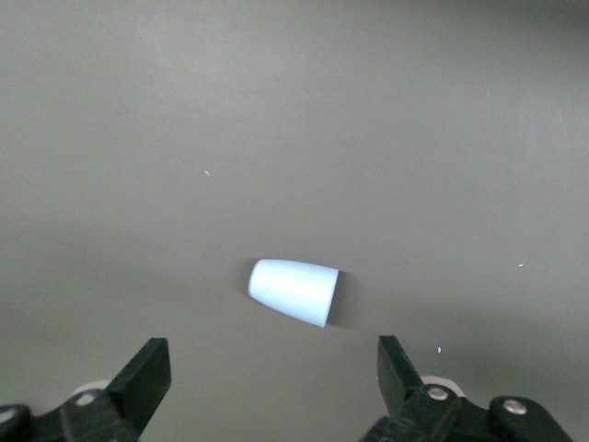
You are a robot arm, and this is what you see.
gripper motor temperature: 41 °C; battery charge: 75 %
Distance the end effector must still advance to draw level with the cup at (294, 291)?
276 mm.
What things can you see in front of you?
A pale tapered object, a grey surface and two black gripper fingers.
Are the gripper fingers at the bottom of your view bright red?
No, they are black.
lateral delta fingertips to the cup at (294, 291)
7 mm right.
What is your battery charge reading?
75 %.
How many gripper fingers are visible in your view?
Two.
